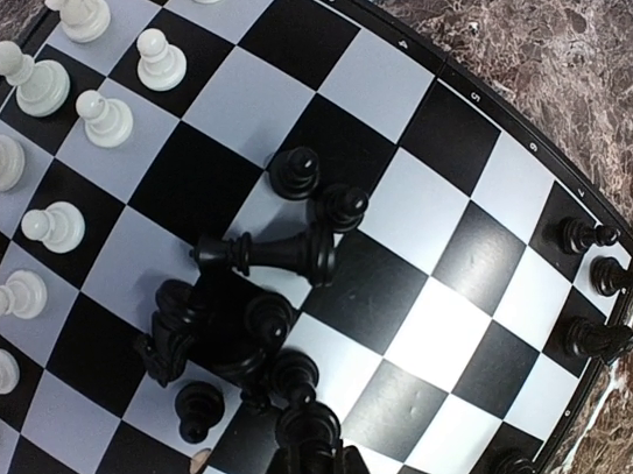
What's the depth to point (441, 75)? 13.5 cm
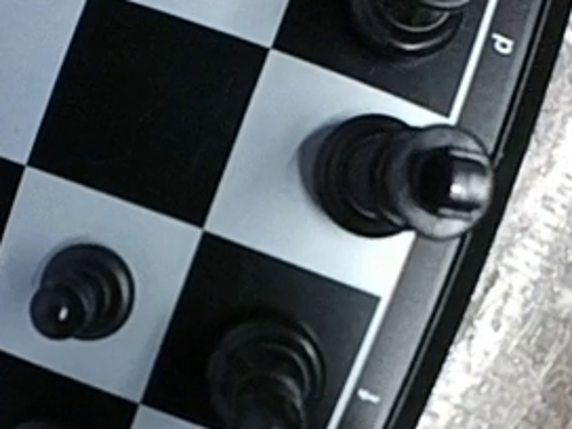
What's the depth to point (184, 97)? 11.5 cm
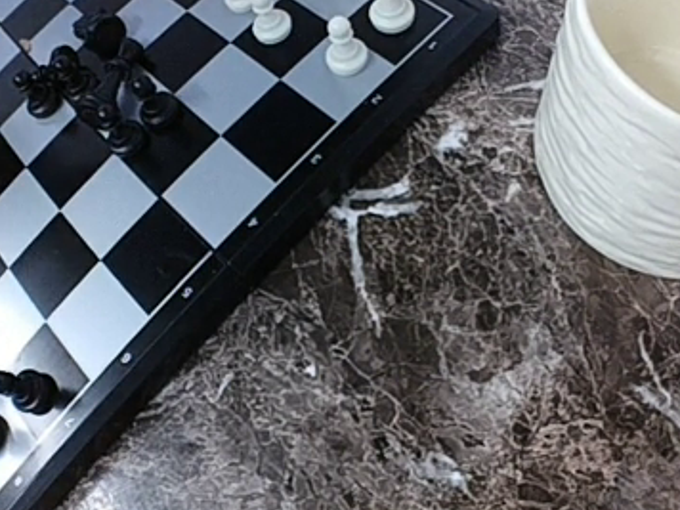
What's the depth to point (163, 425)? 22.5 cm
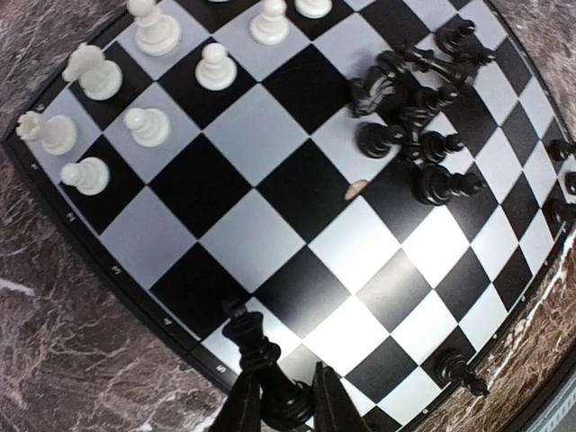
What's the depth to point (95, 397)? 13.8 cm
